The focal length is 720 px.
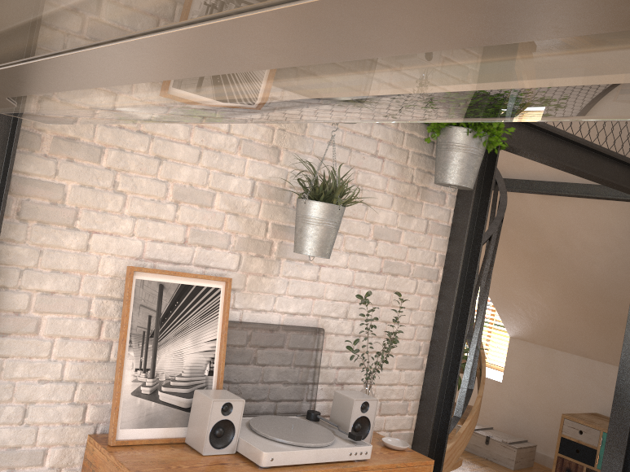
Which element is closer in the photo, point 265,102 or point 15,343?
point 265,102

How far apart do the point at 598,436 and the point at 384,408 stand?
336cm

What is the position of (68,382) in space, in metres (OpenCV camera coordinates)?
(-0.81, 0.48, 2.36)

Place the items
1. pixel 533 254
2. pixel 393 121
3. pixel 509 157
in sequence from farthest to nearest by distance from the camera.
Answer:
pixel 533 254 > pixel 509 157 > pixel 393 121

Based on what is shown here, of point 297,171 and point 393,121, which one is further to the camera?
point 297,171

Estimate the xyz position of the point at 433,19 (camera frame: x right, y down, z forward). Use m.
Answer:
(0.03, -0.06, 0.20)

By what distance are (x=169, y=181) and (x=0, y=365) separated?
2.64 ft

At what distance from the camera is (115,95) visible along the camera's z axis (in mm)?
486

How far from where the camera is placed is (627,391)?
4.67 m

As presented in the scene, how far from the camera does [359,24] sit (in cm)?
22

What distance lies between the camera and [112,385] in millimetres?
2461

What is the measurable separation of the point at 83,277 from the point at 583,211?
4.07 meters

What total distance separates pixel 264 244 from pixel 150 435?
32.2 inches

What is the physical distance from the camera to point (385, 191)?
3.17m

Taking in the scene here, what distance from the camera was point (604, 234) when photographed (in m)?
5.39

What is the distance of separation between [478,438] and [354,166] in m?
4.76

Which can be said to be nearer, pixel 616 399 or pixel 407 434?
pixel 407 434

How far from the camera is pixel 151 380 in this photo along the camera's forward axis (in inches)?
96.1

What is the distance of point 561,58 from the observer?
23 cm

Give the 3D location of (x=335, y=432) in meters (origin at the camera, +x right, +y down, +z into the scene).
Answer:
(0.08, 0.75, 2.79)

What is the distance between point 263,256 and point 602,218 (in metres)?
3.37

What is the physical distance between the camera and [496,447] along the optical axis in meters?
6.66

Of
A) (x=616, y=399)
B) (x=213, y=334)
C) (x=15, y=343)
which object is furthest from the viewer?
(x=616, y=399)
